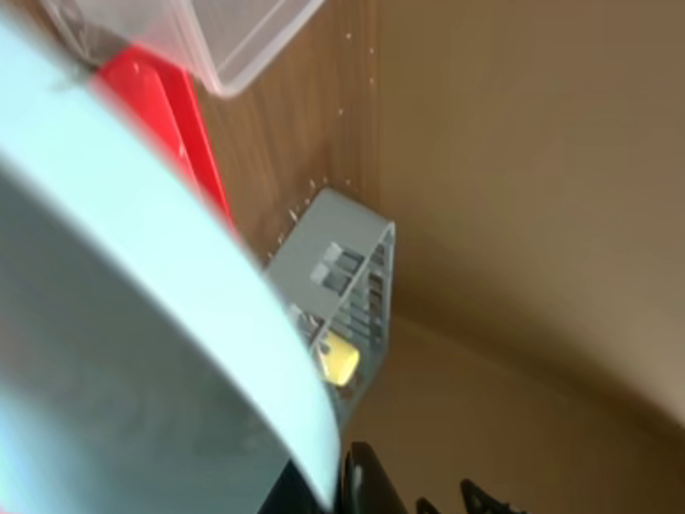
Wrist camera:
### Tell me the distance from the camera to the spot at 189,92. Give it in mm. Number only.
396

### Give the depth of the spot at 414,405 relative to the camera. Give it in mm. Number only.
1140

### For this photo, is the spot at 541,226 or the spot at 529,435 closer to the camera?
spot at 541,226

